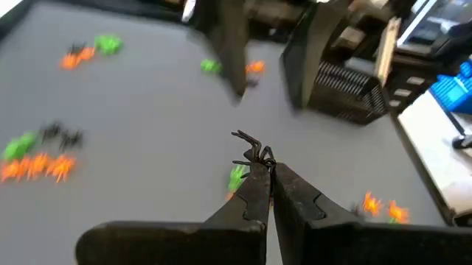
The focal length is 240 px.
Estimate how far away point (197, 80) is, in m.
0.427
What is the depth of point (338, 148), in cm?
39.8
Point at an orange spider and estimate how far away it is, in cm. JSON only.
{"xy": [372, 205], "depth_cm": 34.0}
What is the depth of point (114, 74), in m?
0.395
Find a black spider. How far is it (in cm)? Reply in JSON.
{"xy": [71, 140], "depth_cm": 30.9}
